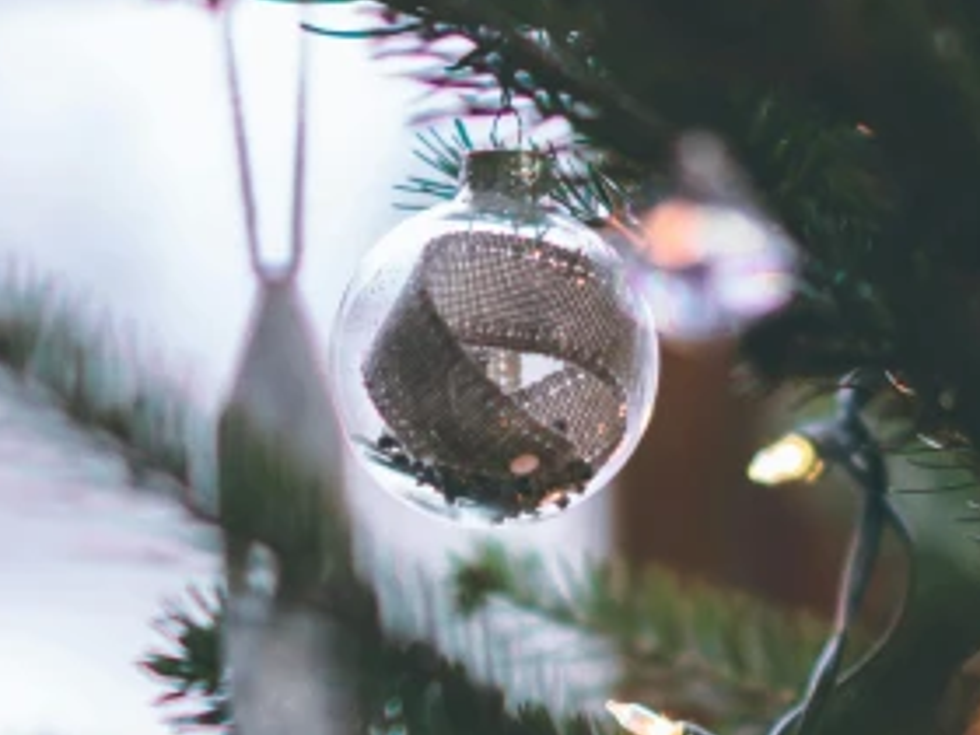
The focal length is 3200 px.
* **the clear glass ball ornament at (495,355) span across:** 2.7 inches
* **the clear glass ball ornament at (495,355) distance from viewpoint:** 26.5 inches
